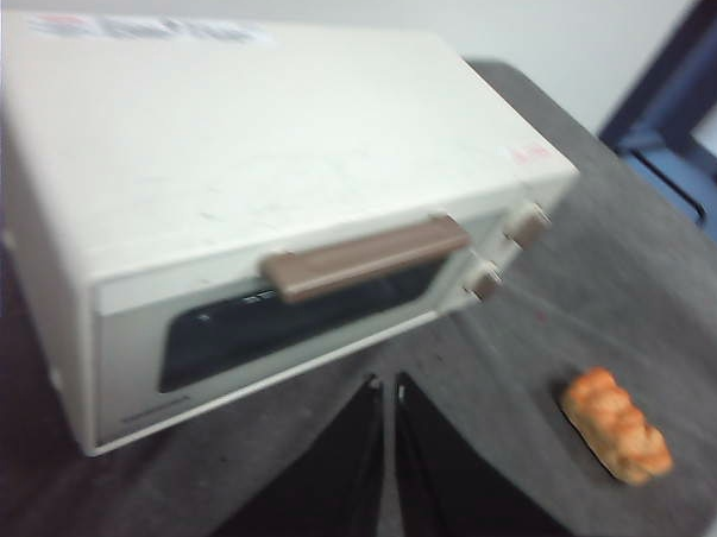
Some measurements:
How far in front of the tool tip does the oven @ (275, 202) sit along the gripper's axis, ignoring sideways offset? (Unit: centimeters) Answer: 17.1 cm
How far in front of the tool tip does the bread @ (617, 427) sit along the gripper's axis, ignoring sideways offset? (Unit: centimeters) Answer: 29.6 cm
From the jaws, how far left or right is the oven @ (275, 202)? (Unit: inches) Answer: Left by 2.4 in
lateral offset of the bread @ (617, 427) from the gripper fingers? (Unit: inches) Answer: Right by 8.0 in
